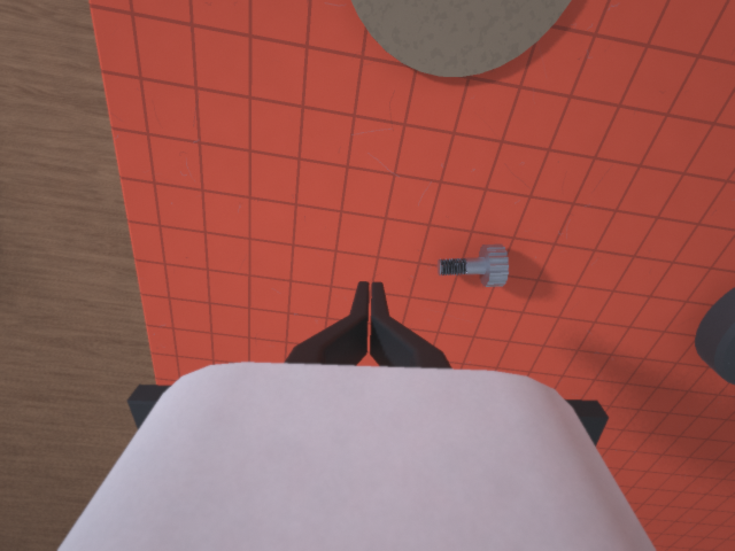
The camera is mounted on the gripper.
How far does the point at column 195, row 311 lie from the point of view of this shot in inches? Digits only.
9.6
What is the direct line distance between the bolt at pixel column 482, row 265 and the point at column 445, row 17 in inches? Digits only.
4.7
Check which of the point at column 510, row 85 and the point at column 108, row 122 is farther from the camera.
point at column 108, row 122
